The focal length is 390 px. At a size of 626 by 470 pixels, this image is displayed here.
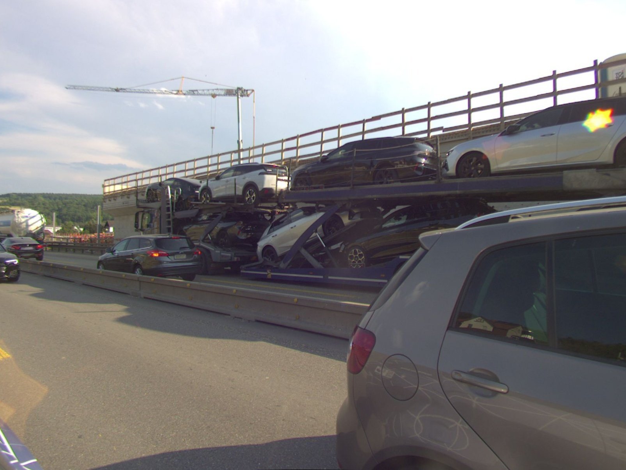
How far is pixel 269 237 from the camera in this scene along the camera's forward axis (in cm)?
1391

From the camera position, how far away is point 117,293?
993 cm

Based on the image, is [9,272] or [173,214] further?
[173,214]

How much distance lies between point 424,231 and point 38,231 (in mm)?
39892

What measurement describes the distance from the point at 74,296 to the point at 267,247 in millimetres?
6845

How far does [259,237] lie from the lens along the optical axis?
13440mm

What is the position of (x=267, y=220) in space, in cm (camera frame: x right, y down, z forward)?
(-164, -49, 1394)

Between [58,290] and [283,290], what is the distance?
6234 millimetres

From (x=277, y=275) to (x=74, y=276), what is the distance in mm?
6726

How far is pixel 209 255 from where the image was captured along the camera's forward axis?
1127cm

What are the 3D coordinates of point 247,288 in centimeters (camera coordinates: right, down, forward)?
(-181, 143, 1064)

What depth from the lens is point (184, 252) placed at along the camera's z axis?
1063 cm

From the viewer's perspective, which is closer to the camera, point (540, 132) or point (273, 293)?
point (540, 132)

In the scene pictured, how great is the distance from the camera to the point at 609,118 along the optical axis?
6918mm

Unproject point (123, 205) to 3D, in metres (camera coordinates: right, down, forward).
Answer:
(-16.72, -2.52, 34.09)

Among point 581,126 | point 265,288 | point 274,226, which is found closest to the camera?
point 581,126

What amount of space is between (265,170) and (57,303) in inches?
269

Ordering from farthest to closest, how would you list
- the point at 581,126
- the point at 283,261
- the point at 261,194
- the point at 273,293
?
the point at 261,194 → the point at 283,261 → the point at 273,293 → the point at 581,126

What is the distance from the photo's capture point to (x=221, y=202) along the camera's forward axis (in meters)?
14.8

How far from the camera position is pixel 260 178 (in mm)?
12615

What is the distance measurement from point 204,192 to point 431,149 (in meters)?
9.52

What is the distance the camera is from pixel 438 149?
916cm

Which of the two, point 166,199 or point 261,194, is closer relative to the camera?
point 261,194
